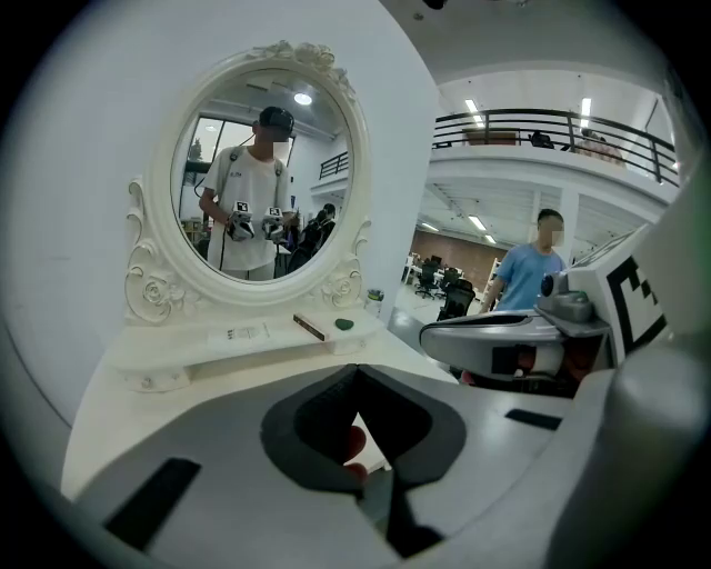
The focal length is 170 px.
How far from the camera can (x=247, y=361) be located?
373 mm

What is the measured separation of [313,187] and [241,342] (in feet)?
1.42

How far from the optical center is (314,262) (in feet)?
1.56

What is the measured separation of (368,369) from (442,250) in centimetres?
573.2

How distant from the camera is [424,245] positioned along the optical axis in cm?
515.8

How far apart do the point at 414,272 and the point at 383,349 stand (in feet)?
16.53

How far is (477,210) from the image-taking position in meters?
3.52

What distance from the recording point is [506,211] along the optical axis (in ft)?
9.44

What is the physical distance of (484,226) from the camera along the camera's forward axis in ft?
12.52

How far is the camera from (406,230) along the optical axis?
712 millimetres

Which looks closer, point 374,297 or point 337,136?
point 337,136

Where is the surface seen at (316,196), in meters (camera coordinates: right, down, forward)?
(-0.110, -0.247, 0.433)

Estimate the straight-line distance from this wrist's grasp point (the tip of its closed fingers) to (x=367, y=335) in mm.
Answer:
415

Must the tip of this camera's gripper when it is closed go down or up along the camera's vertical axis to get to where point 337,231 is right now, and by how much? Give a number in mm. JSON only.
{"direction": "up", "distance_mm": 210}

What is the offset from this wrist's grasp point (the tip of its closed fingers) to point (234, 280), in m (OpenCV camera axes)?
(-0.303, -0.061, 0.250)

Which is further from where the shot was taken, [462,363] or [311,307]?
[311,307]

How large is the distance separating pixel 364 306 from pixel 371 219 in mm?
327

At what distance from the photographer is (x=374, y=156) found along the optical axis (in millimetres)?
459

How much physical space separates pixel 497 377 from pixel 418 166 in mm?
821

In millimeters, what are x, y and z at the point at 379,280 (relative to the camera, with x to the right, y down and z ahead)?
(101, -13, 695)

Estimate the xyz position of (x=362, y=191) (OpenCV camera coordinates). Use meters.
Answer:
(0.022, -0.277, 0.466)

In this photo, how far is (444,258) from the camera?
4.95 metres

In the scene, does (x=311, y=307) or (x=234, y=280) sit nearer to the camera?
(x=234, y=280)

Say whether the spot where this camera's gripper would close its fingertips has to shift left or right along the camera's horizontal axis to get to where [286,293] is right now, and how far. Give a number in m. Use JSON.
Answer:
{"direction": "left", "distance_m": 0.192}

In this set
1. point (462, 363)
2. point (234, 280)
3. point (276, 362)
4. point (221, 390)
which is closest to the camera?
point (462, 363)

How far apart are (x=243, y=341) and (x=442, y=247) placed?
571.7cm

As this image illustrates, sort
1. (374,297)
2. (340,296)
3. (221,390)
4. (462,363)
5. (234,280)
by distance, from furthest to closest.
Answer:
(374,297), (340,296), (234,280), (221,390), (462,363)
